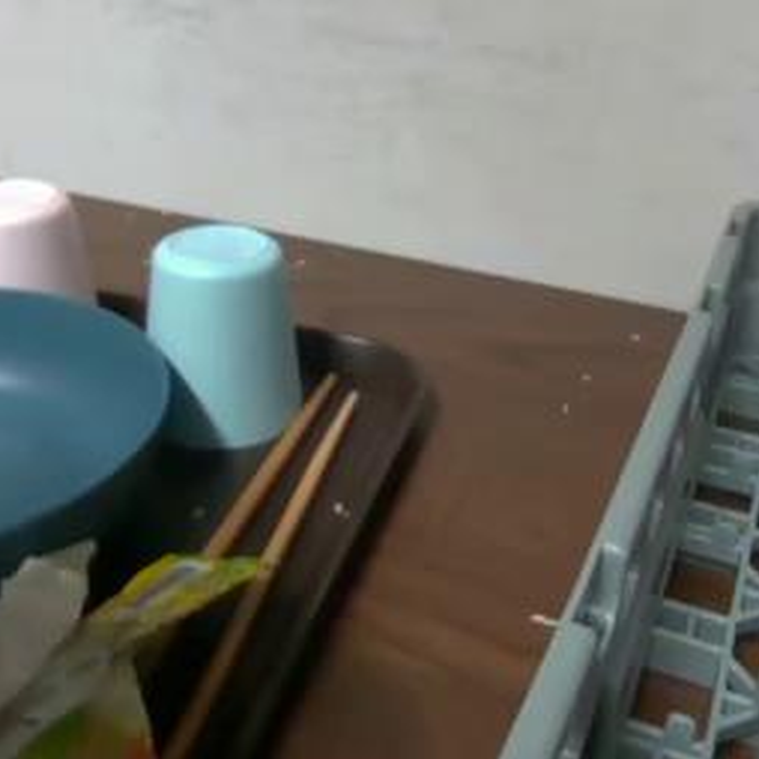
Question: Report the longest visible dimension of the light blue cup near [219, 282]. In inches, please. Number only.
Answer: 3.9

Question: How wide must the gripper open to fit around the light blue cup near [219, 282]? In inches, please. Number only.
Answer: 2.3

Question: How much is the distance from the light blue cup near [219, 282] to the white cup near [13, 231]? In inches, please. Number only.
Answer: 4.5

